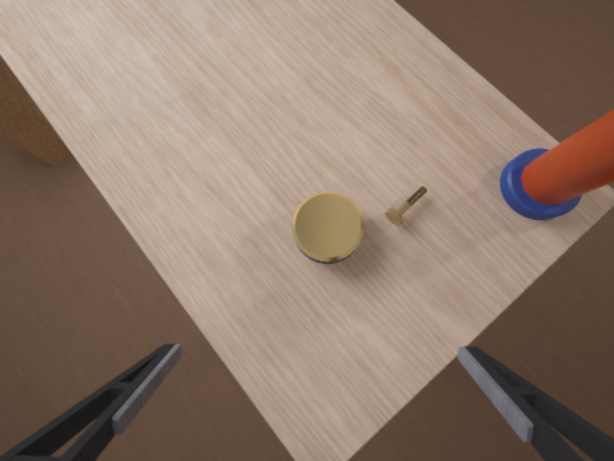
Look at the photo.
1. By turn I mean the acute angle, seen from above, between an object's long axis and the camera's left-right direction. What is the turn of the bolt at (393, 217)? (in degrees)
42 degrees
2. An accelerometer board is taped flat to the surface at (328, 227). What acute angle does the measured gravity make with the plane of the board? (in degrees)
90 degrees
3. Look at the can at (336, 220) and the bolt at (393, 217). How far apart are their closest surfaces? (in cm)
3.3 cm
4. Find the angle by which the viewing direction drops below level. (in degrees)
77 degrees
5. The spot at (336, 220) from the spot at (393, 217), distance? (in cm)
7.3 cm
